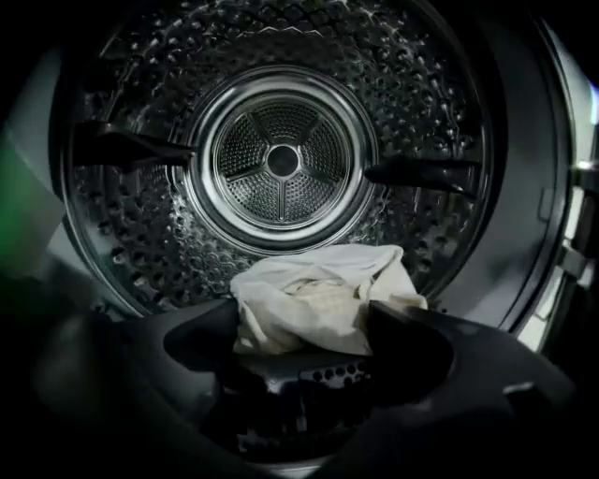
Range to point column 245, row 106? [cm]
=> 32.0 cm
